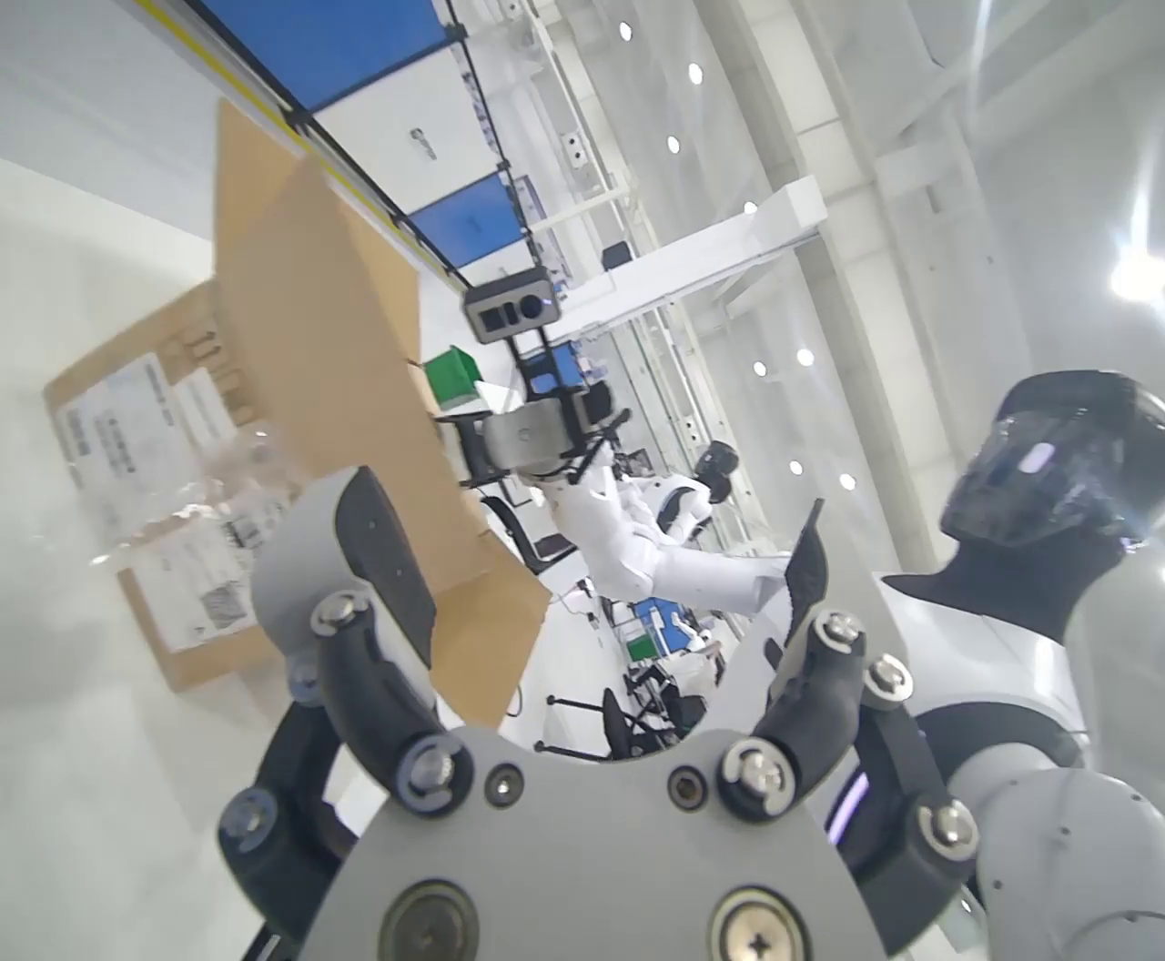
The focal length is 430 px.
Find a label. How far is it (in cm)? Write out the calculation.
Location: (192, 575)
Edge pixels: (200, 517), (247, 627)
Span in pixels = √((247 - 200)² + (627 - 517)²) = 120 px
True span ≈ 8.4 cm
Depth = focal length × true span / span in pixels = 430 × 8.4 / 120 = 30.1 cm
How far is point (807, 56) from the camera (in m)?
4.08
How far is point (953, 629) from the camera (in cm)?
38.5
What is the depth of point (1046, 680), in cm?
34.2
